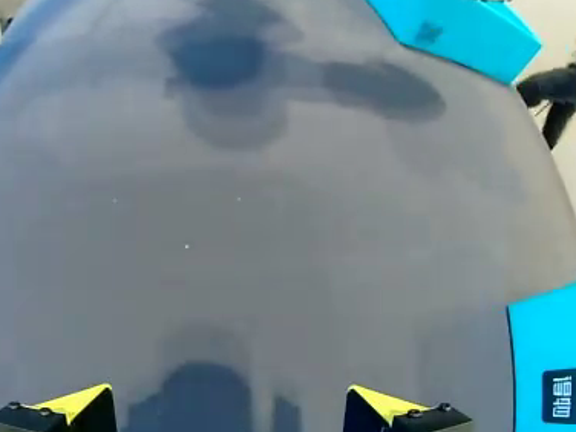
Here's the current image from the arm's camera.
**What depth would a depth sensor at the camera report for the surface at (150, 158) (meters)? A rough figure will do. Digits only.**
0.27

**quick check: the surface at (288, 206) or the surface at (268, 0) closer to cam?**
surface at (288, 206)

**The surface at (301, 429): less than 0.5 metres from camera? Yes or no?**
Yes.

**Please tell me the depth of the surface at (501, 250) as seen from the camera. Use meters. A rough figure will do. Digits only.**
0.33

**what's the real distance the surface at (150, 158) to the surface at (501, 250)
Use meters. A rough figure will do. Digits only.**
0.39

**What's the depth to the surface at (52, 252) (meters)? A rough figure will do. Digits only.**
0.21

